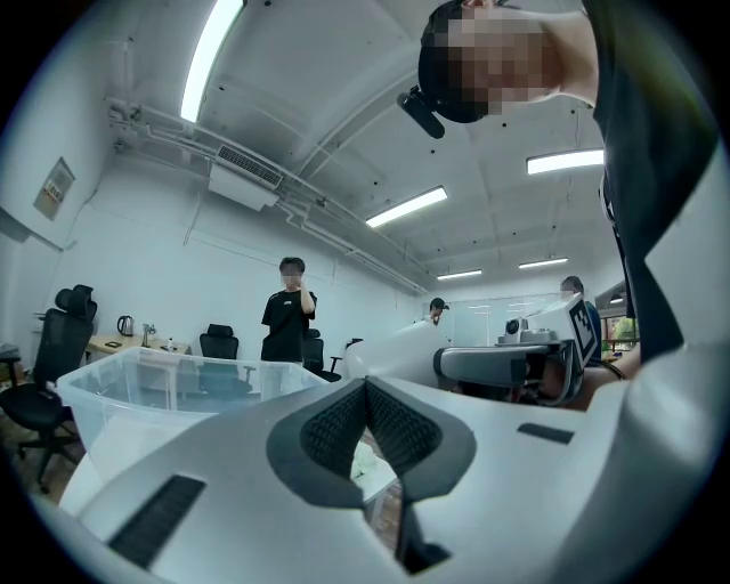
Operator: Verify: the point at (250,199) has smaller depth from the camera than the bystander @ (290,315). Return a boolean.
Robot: false
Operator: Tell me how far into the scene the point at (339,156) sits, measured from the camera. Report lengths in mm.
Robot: about 2194 millimeters
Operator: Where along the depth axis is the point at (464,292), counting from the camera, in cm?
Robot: about 516.4 centimeters
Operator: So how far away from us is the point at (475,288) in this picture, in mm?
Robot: about 4987 millimeters
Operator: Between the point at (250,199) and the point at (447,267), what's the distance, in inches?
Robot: about 220.1 inches
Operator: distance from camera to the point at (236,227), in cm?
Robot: about 223.6 centimeters
